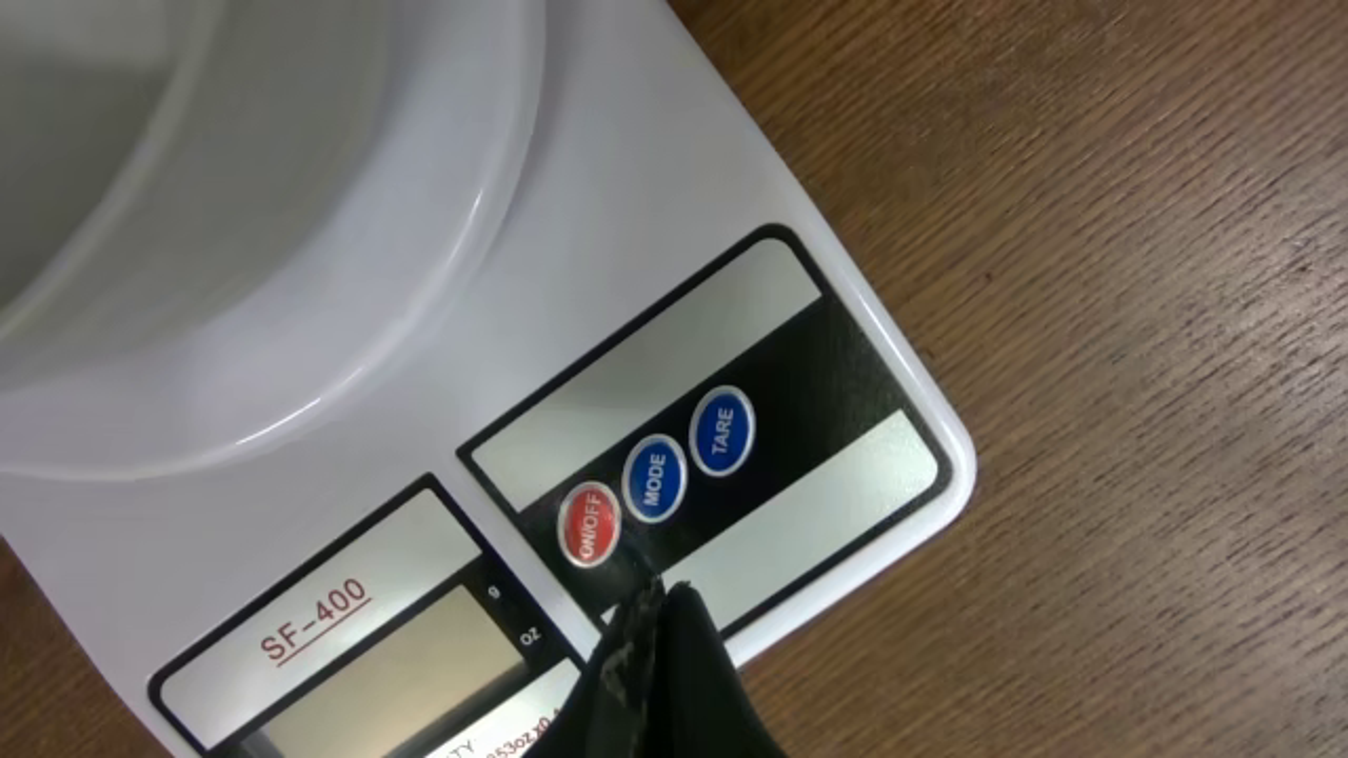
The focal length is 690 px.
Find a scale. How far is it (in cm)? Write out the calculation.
Location: (559, 386)
Endpoints: (59, 612), (759, 135)
Apparent span = sqrt((759 - 59)**2 + (612 - 135)**2) = 847 px
Physical span ~ 15.1 cm
Depth = focal length * physical span / apparent span = 690 * 15.1 / 847 = 12.3 cm
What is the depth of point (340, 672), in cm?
12.4
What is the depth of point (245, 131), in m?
0.097
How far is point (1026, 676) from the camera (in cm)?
13.4
